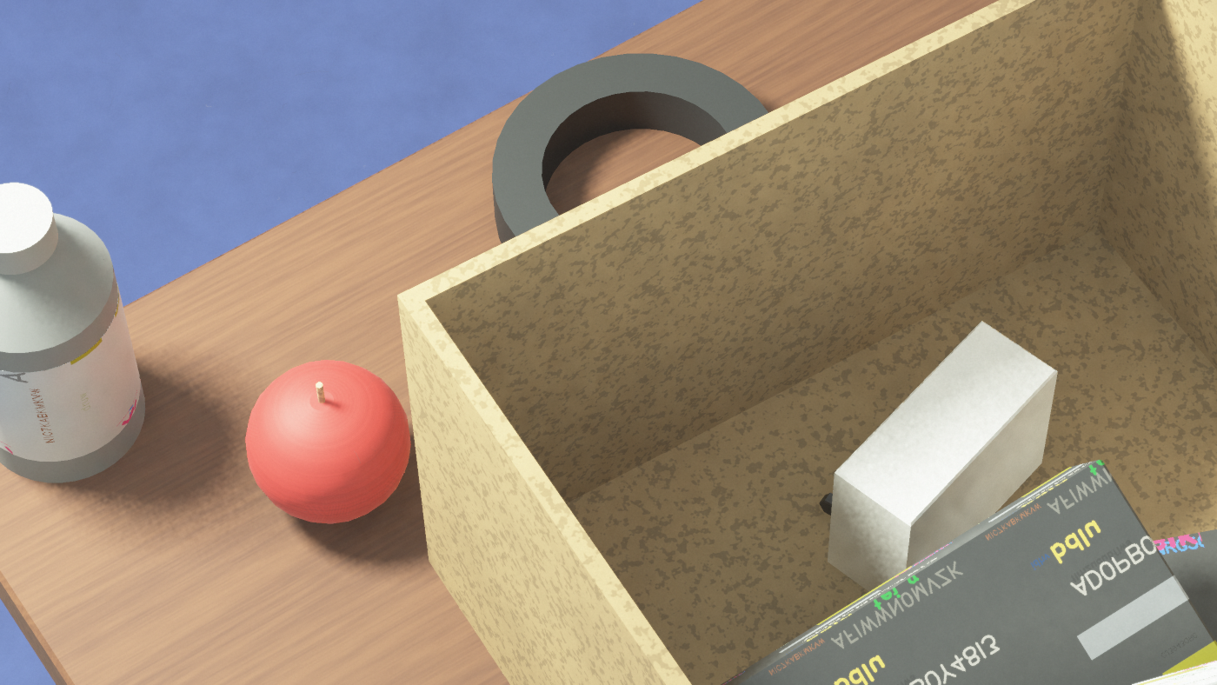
viewer distance to the box at x=941, y=458 ... 115.6 cm
estimated 3D distance, the surface at x=349, y=89 to the box at x=941, y=458 ... 139.0 cm
depth difference (the surface at x=349, y=89 farther than the surface at x=1018, y=636) ... 142.2 cm
distance between the surface at x=629, y=156 and the surface at x=1018, y=636 ... 32.3 cm
dist the surface at x=524, y=196 to the surface at x=807, y=616 ... 20.3 cm
the surface at x=662, y=316 depth estimate ... 115.9 cm
the surface at x=807, y=616 depth estimate ... 119.3 cm
